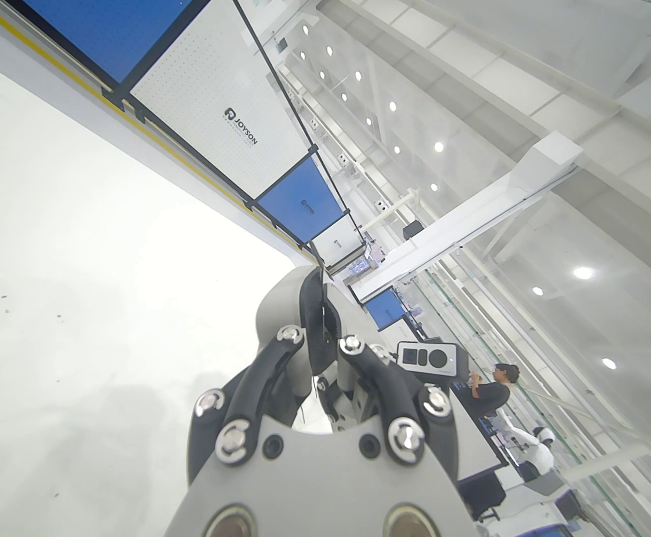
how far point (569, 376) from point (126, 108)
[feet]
23.0 ft
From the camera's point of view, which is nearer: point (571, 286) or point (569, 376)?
point (571, 286)
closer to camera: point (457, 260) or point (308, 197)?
point (308, 197)
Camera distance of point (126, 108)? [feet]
5.0 ft
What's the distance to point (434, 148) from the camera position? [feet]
13.8 ft
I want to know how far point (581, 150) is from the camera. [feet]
7.2 ft
